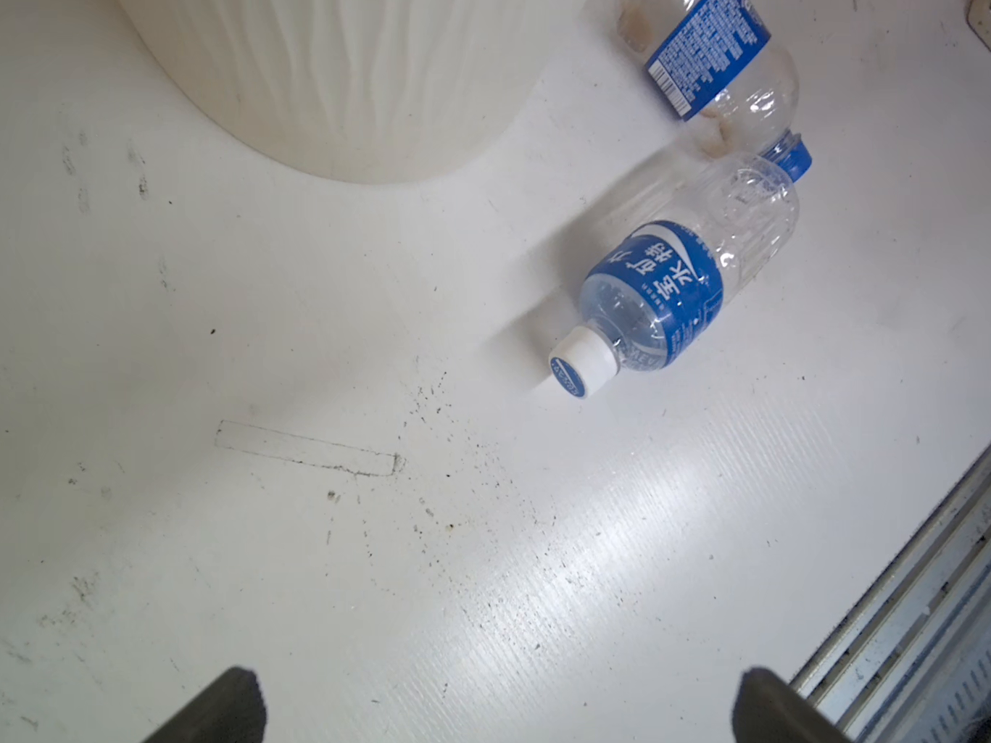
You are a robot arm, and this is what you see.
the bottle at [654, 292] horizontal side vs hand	Right
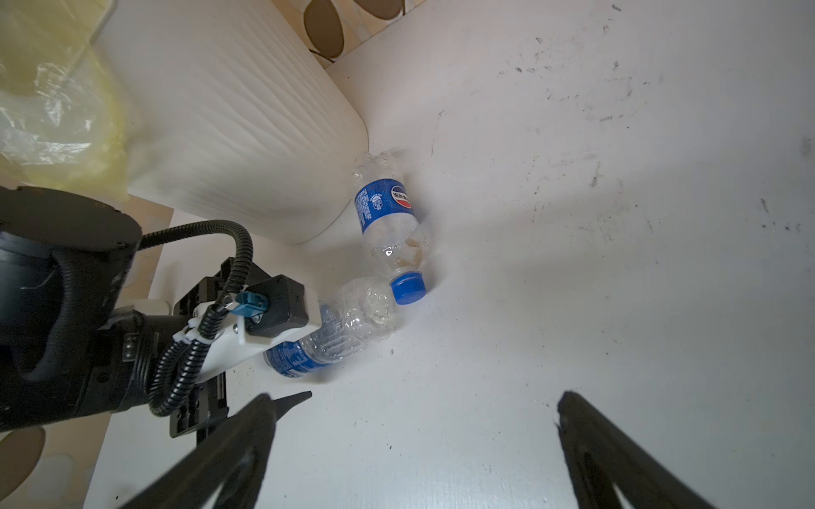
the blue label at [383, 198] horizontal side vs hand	Left
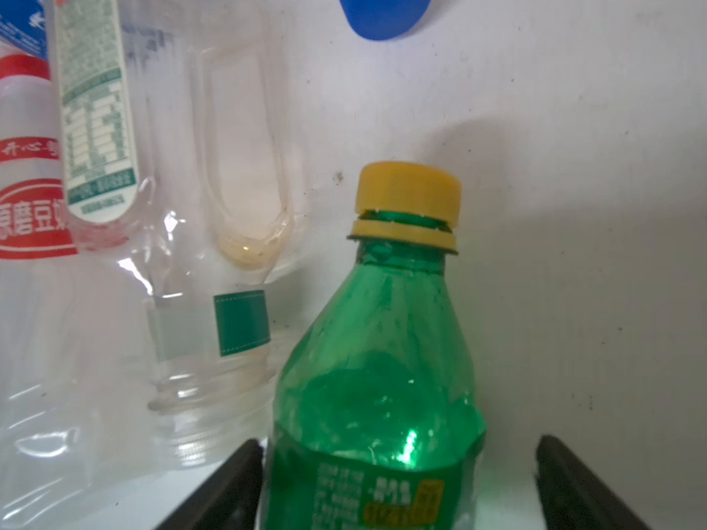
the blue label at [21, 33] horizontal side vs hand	Left
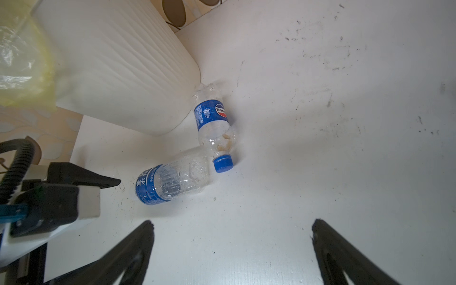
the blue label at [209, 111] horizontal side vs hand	Left
